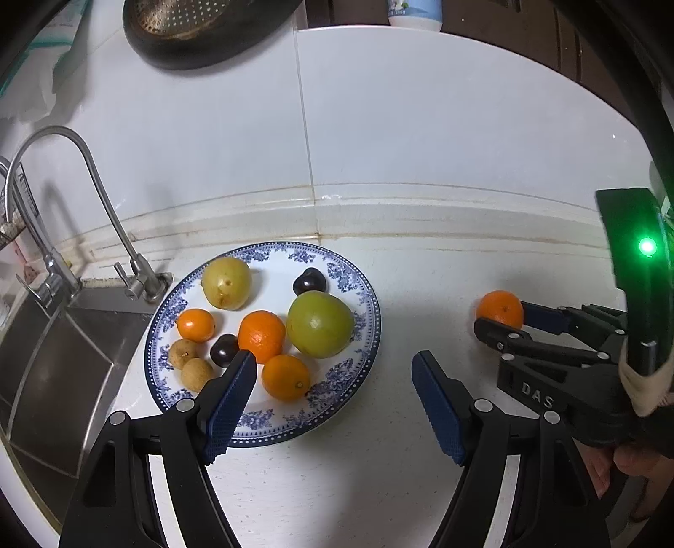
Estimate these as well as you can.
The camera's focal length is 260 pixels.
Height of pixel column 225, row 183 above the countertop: 80 millimeters.
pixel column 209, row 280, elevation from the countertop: 42 millimeters.
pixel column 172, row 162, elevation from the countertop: 125 millimeters.
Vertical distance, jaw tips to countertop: 61 millimeters.
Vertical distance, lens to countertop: 176 millimeters.
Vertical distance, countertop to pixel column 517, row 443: 97 millimeters.
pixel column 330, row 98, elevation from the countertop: 163 millimeters.
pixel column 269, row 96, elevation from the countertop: 174 millimeters.
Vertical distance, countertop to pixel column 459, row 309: 0 millimeters.
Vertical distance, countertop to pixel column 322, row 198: 46 millimeters.
